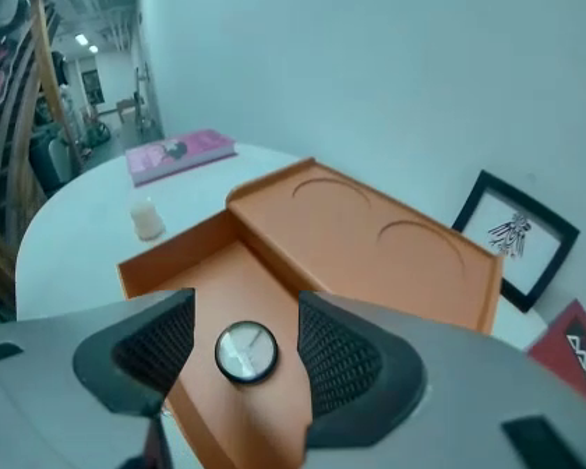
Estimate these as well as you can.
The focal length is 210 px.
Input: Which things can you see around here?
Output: There is an open box with a round black-rimmed object inside, a book, a small whitish object, a framed picture, a red item with a white pattern and a white table.
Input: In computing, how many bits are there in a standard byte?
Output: Eight
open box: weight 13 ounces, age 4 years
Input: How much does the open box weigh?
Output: 13 ounces
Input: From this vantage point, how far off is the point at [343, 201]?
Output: 22.7 centimetres
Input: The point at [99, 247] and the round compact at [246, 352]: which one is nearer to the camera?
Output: the round compact at [246, 352]
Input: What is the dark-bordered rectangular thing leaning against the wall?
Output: It is a framed picture with a dark drawing on a white background.
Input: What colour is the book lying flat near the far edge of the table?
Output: Pink
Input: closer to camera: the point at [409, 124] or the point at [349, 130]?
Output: the point at [409, 124]
